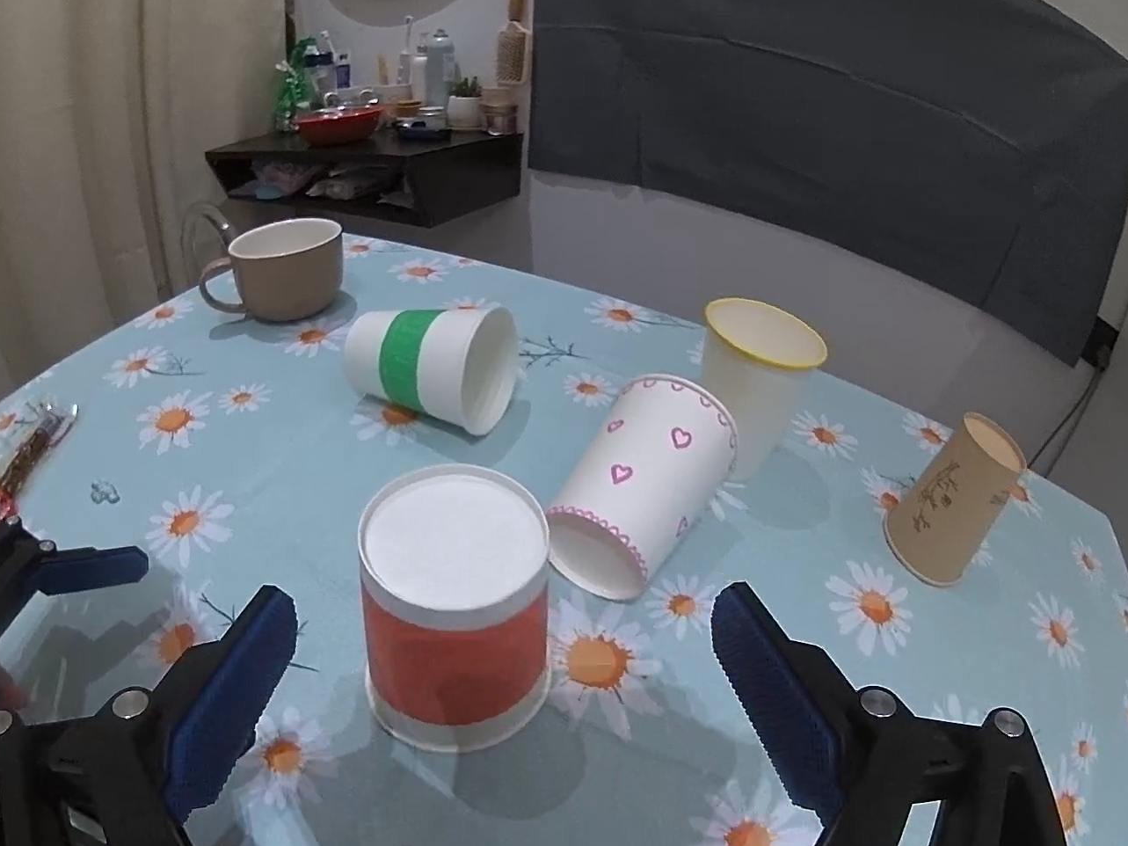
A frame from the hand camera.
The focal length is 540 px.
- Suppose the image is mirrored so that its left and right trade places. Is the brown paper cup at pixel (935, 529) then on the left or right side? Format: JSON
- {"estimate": "left"}
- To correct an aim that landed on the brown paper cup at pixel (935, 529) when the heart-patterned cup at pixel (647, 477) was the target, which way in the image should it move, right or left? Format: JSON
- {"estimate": "left"}
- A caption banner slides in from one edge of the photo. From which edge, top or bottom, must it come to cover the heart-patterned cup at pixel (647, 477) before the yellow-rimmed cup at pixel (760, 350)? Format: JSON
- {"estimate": "bottom"}
